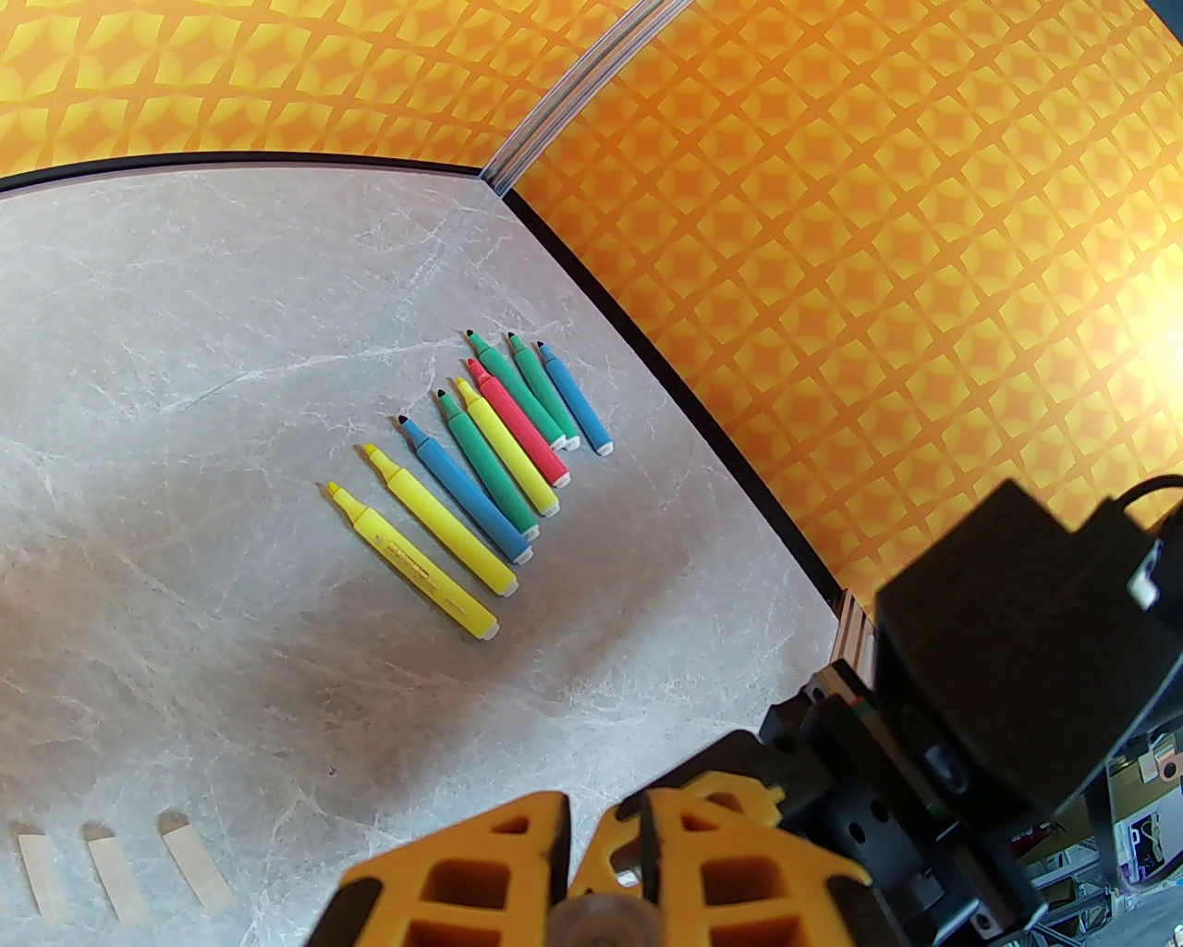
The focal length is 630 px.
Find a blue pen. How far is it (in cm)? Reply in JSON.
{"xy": [432, 455], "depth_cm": 38.0}
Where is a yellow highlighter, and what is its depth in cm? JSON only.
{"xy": [371, 527], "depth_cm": 32.0}
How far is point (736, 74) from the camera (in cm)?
59.7
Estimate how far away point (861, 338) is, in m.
0.649
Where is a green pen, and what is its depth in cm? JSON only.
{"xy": [462, 425], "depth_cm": 41.2}
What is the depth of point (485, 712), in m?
0.315
